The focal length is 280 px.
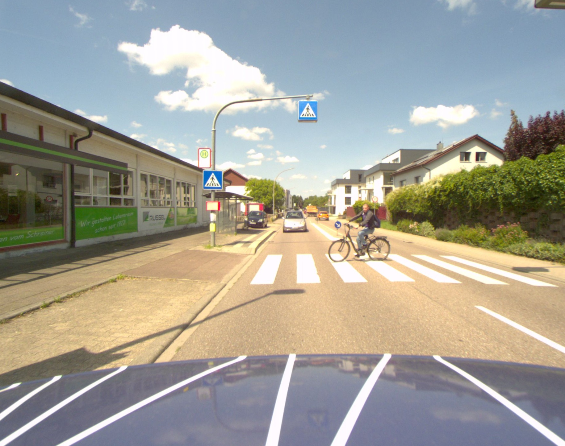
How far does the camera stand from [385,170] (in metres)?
56.2

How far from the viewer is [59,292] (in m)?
5.36

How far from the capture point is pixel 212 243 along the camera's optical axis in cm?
1317

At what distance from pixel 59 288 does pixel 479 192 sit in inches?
590

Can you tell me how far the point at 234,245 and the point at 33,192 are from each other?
9174 mm

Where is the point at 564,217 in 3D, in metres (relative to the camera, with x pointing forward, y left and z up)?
(9.17, -9.58, 0.19)

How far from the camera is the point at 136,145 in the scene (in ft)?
42.6

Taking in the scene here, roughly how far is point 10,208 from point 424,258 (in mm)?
16868

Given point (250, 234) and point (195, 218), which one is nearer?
point (250, 234)

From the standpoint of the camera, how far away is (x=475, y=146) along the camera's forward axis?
32.2 metres

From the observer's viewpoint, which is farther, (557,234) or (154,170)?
(154,170)

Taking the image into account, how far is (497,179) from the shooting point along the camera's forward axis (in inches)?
456

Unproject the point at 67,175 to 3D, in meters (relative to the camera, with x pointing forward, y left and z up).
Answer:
(10.21, 7.59, 1.68)

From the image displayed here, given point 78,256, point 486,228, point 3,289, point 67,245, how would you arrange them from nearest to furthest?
point 3,289 → point 78,256 → point 67,245 → point 486,228

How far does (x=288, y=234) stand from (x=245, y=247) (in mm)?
7960

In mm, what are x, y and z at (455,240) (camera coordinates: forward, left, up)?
(13431, -8463, -829)

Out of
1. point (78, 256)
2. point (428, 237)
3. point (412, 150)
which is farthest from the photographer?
point (412, 150)

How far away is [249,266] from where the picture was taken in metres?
8.68

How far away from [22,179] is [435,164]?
35980 mm

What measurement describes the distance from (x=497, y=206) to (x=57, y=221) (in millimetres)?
17598

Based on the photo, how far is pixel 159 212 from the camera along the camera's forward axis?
1694 cm

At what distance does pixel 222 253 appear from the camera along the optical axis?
1069 cm

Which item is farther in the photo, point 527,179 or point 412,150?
point 412,150
